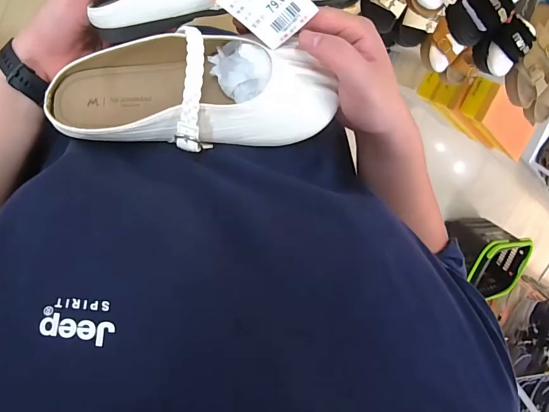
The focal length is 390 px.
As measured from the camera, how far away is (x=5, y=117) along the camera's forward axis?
0.792 feet

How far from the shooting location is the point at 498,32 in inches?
22.95

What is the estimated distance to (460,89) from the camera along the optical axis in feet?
3.879

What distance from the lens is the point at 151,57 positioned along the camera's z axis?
0.901 feet

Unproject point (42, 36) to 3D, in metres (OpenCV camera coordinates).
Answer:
(-0.164, -0.123, 0.226)

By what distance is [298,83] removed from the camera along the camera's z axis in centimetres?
26.3

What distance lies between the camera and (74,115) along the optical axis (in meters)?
0.253

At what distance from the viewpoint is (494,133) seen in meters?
1.131

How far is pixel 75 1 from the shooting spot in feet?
0.739

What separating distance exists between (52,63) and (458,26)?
65.5 centimetres

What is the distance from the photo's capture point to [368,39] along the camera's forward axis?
26.1cm

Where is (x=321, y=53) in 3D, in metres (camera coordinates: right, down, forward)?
(0.034, -0.100, 0.246)

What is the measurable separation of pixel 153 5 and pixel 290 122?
127 mm

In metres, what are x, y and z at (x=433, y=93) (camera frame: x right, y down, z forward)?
(0.585, -0.387, 1.286)

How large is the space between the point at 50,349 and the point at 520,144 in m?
1.469
